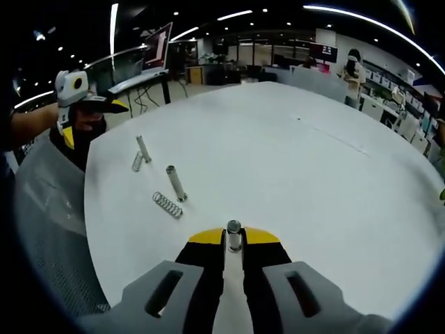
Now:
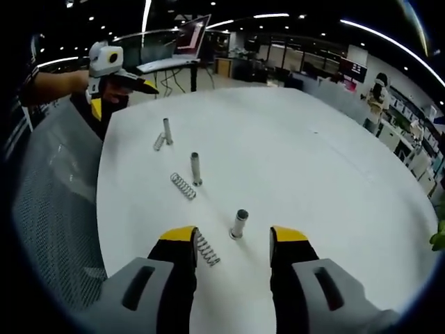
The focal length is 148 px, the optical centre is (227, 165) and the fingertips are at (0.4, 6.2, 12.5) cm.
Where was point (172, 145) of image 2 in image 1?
[150, 162]
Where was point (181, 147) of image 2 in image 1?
[160, 163]
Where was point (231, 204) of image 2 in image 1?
[221, 214]
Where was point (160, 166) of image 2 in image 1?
[142, 188]
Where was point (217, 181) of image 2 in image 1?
[203, 192]
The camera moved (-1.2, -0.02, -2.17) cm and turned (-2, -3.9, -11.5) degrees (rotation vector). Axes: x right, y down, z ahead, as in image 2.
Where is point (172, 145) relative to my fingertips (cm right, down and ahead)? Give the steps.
Match in image 1: (150, 162)
Lens distortion: small
Without the rotation = (150, 162) rotated by (2, 3.9, 11.5) degrees = (165, 143)
Parallax in x = 165 - 172 = -7 px, too small to triangulate
Depth ~ 30.0 cm
Right of the camera ~ -12.0 cm
Down from the camera ~ -4.3 cm
Offset = (right, down, depth) - fingertips = (-12.0, -4.3, 30.0) - (0.4, 6.2, 12.5) = (-12.4, -10.5, 17.5) cm
Would the fingertips close on that exact spot? no
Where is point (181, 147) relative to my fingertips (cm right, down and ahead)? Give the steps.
Match in image 1: (160, 163)
Lens distortion: small
Without the rotation = (160, 163) rotated by (2, 3.9, 11.5) degrees = (174, 146)
Parallax in x = 174 - 181 = -7 px, too small to triangulate
Depth ~ 29.6 cm
Right of the camera ~ -9.6 cm
Down from the camera ~ -3.6 cm
Offset = (right, down, depth) - fingertips = (-9.6, -3.6, 29.6) - (0.4, 6.2, 12.5) = (-10.0, -9.8, 17.1) cm
Would the fingertips close on that exact spot? no
